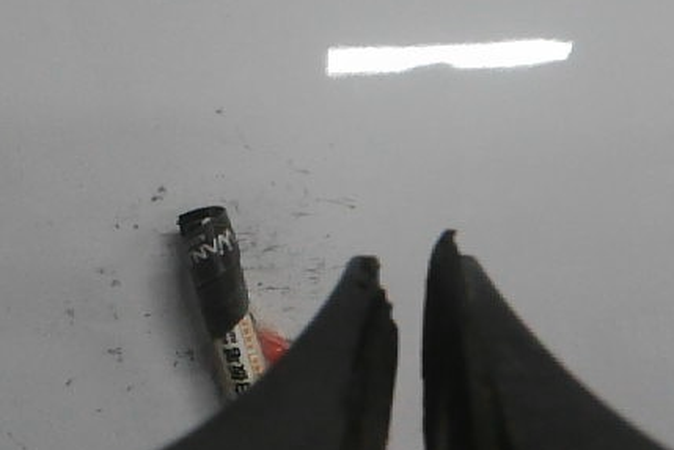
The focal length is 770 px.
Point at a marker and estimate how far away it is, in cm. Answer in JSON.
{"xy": [206, 230], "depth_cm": 29.9}
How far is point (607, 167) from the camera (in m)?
0.36
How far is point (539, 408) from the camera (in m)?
0.08
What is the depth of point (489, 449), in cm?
7.5
